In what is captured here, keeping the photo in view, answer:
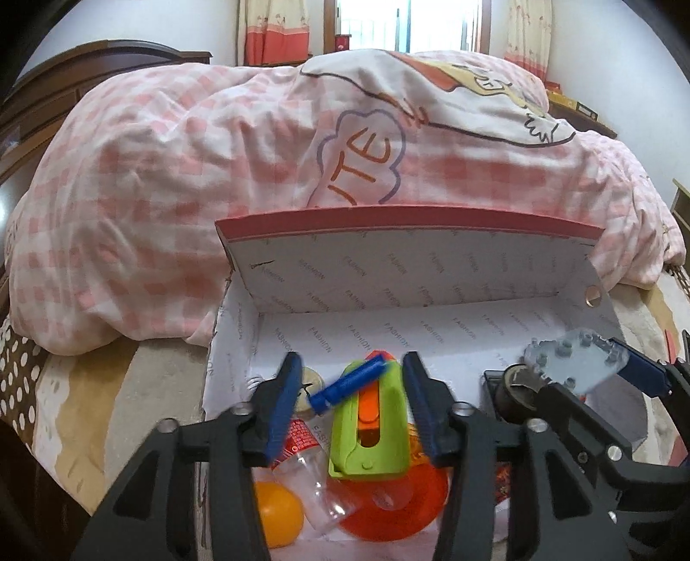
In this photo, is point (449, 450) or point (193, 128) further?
point (193, 128)

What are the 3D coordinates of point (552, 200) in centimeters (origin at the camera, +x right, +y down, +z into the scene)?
(17.1, -7.6, 16.6)

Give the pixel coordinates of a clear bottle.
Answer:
[315,479]

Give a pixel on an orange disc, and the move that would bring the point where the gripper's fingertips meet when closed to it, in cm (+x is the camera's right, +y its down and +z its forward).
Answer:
(397, 505), offset (2.4, 7.4, -3.2)

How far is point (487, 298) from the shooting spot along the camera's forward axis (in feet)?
0.656

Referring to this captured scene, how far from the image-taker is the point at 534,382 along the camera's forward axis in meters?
0.132

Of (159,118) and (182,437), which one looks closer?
(182,437)

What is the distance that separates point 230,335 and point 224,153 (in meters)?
0.120

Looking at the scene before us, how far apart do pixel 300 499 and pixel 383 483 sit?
4.4 cm

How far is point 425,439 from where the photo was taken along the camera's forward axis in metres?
0.073

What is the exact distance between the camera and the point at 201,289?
0.177m

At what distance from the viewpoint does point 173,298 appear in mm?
175

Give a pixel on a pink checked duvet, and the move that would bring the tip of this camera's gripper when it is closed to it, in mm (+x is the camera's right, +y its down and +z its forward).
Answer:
(194, 172), offset (-103, -112, 9)

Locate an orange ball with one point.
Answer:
(276, 518)

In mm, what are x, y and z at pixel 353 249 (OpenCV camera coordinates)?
(1, -23, 151)

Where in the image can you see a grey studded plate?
(574, 363)

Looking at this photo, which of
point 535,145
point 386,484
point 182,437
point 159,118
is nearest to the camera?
point 182,437

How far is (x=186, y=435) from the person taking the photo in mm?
63

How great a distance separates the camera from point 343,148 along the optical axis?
0.174m

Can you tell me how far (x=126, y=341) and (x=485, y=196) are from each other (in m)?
0.353

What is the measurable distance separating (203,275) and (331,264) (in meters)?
0.096

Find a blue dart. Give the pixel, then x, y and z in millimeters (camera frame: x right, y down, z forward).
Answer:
(349,384), at (-1, 48, 128)

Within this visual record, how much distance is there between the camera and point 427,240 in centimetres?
14.8
